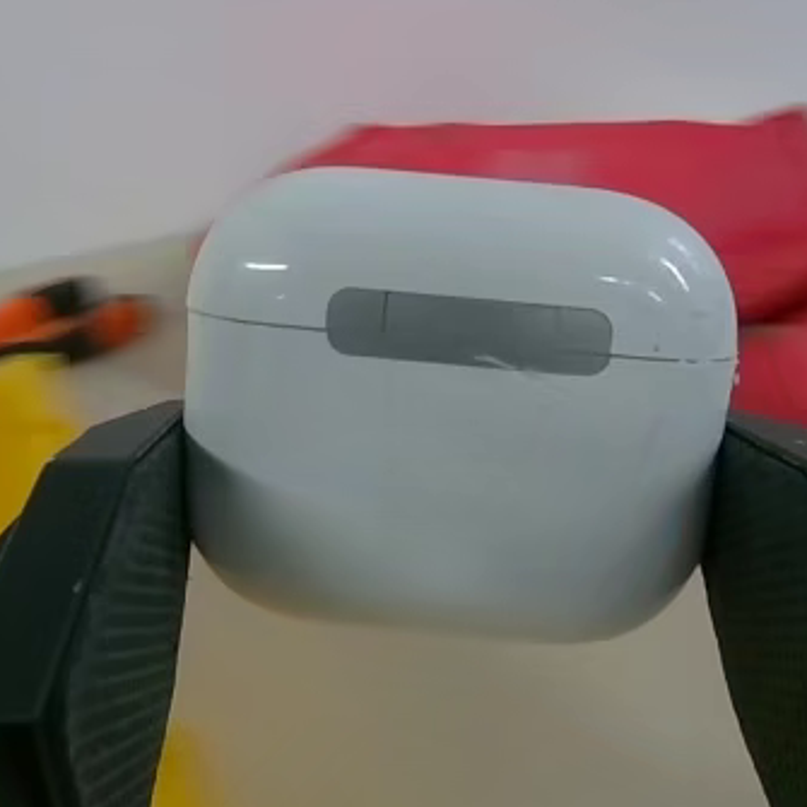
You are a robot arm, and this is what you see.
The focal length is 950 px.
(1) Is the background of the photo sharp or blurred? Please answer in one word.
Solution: Blurred
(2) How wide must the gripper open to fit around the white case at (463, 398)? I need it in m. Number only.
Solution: 0.050
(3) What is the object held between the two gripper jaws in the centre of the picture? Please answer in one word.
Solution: Case
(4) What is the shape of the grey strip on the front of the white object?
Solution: The grey strip is an elongated rectangle with rounded corners.
